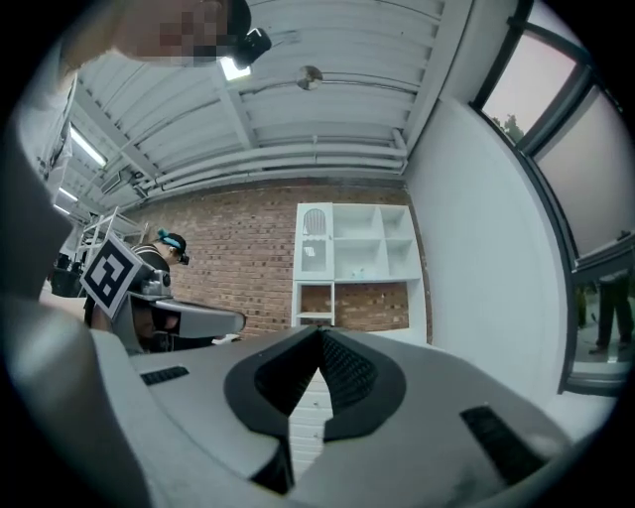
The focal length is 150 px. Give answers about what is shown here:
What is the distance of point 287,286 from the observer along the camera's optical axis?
1.35 m

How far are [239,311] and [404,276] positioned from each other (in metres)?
1.49

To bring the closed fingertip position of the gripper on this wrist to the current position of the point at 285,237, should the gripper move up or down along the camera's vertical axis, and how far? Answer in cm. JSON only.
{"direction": "up", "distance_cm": 19.9}

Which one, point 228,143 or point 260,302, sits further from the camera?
point 228,143

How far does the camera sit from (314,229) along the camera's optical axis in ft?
3.82

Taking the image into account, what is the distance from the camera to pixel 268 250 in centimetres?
145.8

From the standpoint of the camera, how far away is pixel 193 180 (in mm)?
1521

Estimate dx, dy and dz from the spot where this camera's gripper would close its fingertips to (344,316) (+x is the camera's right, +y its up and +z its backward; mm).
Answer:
(238, -517, -1154)

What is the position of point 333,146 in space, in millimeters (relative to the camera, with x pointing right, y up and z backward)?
(147, 1030, -1278)

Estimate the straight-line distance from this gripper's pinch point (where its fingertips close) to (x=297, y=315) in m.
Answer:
0.98

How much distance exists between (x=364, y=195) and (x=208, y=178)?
199.3 cm

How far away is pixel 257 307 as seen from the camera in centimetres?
130.4

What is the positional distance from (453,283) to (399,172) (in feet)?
4.32

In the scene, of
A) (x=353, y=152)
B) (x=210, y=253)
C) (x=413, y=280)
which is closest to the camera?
(x=413, y=280)

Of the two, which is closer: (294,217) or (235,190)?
(294,217)

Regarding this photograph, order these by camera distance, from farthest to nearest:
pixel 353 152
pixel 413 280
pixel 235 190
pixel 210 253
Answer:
pixel 235 190 → pixel 210 253 → pixel 353 152 → pixel 413 280

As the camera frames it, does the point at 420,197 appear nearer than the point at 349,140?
Yes

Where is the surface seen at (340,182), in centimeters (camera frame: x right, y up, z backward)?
(26.2, 83.2, -167.4)

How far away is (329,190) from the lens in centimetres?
164.2

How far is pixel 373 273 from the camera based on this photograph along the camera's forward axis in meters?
1.29

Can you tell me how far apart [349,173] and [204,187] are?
2.02 m

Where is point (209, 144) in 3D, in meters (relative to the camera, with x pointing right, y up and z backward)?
(-1.419, 1.405, -1.442)

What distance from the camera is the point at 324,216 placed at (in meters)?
1.19

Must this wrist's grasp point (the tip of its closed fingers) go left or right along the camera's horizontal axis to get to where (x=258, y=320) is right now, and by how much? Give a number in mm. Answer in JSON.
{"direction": "left", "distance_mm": 554}

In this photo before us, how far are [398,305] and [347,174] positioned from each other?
5.089ft

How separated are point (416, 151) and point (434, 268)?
1301 mm

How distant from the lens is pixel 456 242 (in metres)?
0.94
